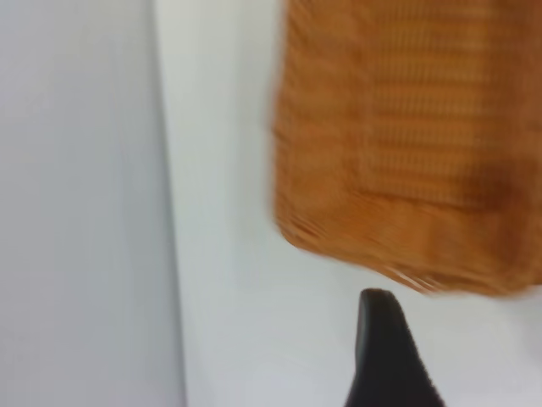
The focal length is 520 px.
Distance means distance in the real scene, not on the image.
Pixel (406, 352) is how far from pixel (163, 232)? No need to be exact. Roughly 50 centimetres.
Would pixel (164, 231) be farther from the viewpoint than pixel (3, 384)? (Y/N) Y.
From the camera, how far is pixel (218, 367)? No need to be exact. Roughly 57 centimetres.
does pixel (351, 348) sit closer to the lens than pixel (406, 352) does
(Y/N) N.
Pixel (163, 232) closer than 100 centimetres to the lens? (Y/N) Y.
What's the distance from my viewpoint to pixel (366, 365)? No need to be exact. Roughly 9 centimetres.
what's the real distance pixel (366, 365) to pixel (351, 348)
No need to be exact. Roughly 40 centimetres.
